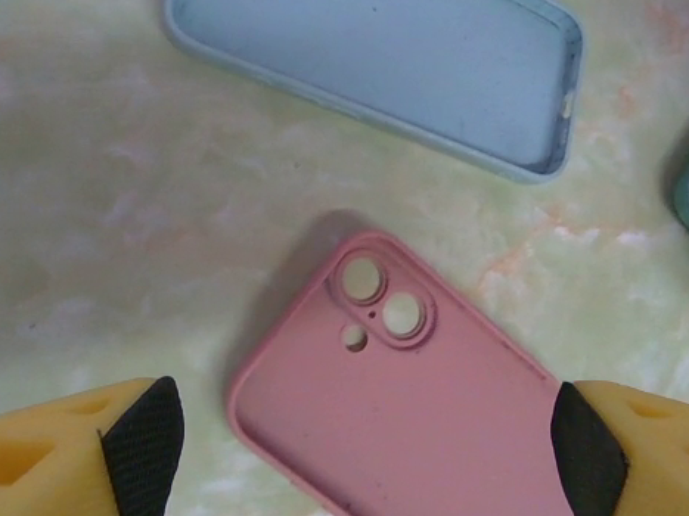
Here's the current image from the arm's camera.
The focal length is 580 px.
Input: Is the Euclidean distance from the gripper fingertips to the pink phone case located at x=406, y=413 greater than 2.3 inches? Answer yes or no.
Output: yes
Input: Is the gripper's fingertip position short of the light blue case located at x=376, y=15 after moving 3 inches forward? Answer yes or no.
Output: yes
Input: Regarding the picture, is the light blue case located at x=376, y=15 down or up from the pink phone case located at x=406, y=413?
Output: up
